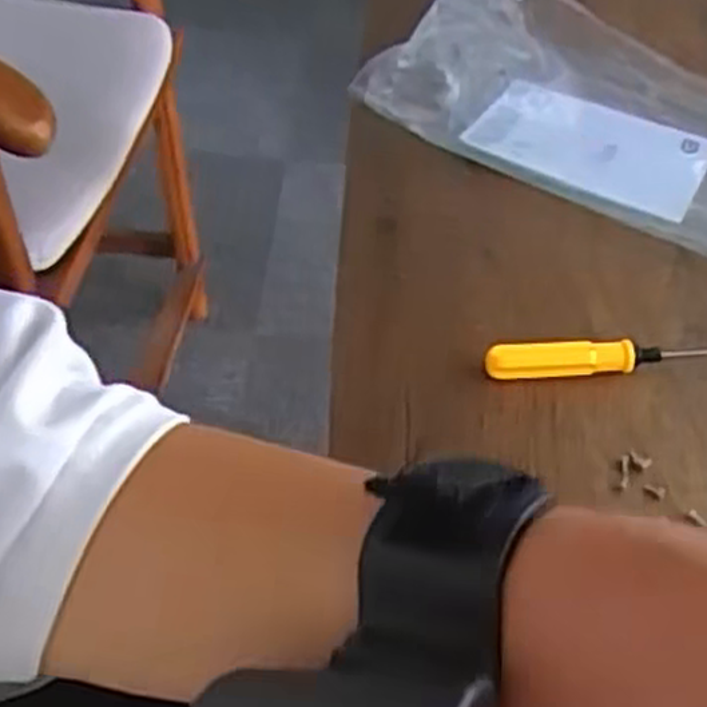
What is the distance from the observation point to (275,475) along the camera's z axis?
0.251 m

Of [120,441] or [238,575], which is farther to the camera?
[120,441]

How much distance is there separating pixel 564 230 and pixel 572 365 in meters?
0.113

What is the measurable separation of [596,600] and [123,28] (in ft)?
3.889

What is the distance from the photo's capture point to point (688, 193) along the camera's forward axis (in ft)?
1.836

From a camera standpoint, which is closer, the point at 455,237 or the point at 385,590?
the point at 385,590

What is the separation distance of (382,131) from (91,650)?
0.405 metres

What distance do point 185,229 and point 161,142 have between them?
137mm

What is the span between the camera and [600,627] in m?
0.182

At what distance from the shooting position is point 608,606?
184 mm

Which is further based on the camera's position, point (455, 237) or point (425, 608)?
point (455, 237)

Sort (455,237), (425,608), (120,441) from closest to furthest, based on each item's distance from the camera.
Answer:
1. (425,608)
2. (120,441)
3. (455,237)

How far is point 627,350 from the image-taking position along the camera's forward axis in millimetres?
452

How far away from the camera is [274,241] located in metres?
1.829

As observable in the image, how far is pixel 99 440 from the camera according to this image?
26.5cm

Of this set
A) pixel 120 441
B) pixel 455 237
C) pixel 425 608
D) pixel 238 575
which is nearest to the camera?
pixel 425 608

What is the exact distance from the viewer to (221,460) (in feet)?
0.863

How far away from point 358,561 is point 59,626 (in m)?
0.092

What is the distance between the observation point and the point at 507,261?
0.522 m

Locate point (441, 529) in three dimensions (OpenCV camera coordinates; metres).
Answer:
(0.019, 0.038, 0.208)

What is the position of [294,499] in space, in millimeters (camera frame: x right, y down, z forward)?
(-13, 35, 240)

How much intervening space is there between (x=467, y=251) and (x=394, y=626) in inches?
13.38

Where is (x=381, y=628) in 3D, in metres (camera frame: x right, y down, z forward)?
(0.006, 0.059, 0.211)
